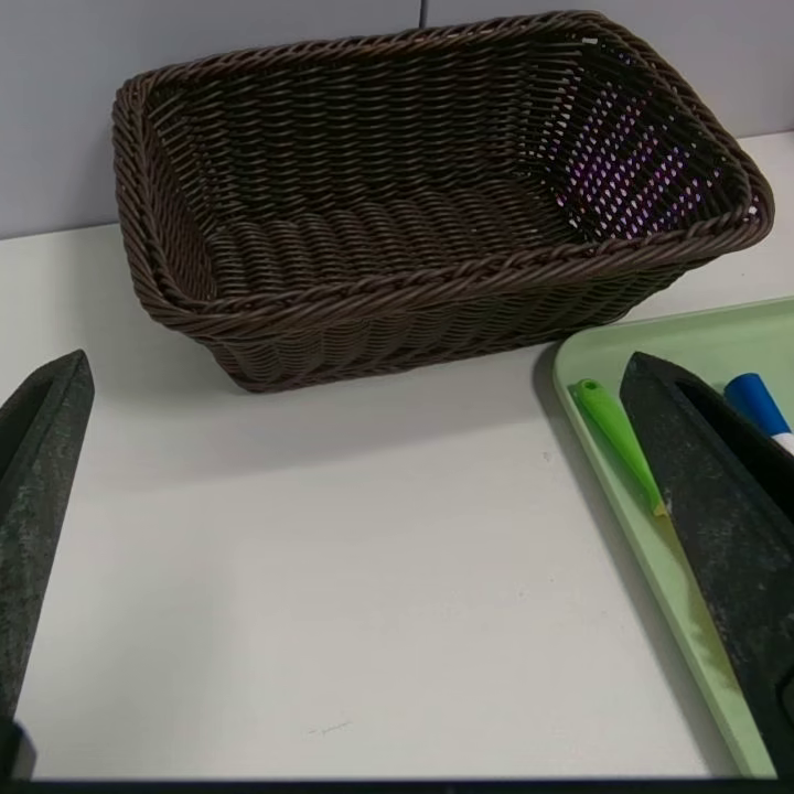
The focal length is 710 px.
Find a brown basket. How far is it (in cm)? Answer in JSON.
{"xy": [433, 186], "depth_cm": 47.2}
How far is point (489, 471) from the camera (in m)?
0.355
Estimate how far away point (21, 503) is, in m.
0.087
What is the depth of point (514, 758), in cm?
28.1
